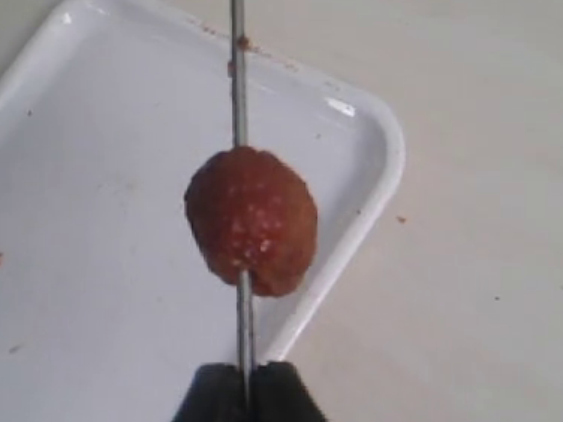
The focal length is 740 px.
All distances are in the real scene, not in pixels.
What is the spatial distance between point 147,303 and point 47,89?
12.6 cm

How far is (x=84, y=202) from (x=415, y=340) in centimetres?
15.1

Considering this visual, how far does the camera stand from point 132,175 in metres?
0.312

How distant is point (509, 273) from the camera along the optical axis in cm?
25.4

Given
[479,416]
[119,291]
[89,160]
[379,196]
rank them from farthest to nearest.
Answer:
[89,160] > [119,291] > [379,196] > [479,416]

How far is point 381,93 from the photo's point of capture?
0.295 metres

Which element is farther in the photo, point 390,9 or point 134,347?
point 390,9

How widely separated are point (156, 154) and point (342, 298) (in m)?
0.104

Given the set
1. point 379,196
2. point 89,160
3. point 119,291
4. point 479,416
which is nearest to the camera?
point 479,416

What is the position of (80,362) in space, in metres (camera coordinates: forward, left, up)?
(0.285, 0.079, -0.060)

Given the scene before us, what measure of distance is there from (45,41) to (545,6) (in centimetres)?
22.2

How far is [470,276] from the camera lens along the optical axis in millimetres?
257

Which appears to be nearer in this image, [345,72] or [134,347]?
[134,347]

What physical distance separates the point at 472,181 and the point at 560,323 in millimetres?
58

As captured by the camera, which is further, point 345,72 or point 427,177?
point 345,72

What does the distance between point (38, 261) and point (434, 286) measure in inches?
6.49

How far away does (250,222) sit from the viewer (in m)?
0.107

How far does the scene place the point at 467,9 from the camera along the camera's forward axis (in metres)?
0.298

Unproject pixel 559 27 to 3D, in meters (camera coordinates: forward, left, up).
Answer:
(0.284, -0.103, 0.068)

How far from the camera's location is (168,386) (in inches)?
10.67

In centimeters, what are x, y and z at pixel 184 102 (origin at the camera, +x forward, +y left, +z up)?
(31.9, 4.2, 4.7)

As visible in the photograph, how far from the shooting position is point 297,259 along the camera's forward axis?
0.368 ft

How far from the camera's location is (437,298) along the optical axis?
10.14 inches
